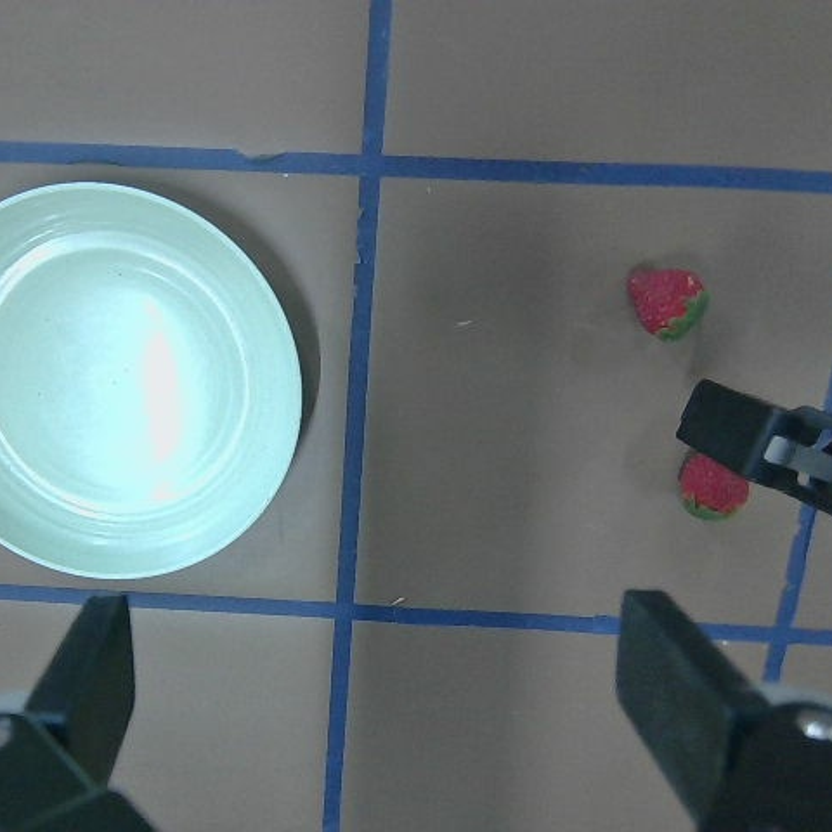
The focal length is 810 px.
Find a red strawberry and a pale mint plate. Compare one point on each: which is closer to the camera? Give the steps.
Red strawberry: pixel (669, 295), depth ≈ 36.6 cm
Pale mint plate: pixel (103, 380), depth ≈ 41.0 cm
Comparison: 36.6 < 41.0
Closer to the camera: red strawberry
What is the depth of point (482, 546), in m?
0.433
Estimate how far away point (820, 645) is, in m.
0.439
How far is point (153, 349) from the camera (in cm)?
40.5
